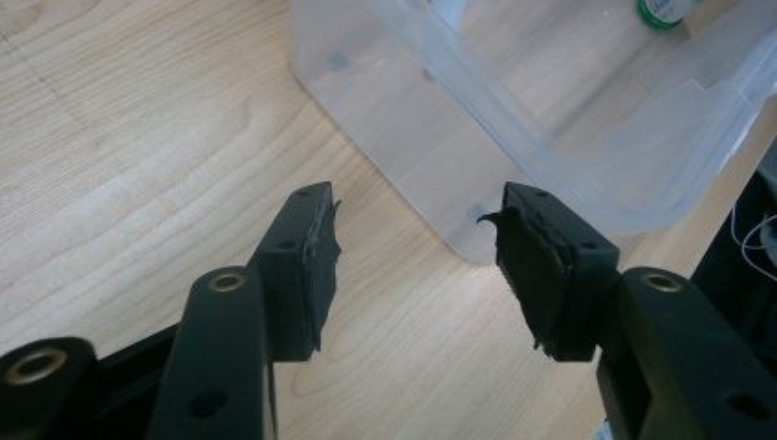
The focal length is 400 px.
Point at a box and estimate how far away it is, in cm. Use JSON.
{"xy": [583, 105], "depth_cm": 27.4}
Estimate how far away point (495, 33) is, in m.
0.269
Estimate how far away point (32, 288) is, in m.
0.162
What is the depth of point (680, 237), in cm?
26.5
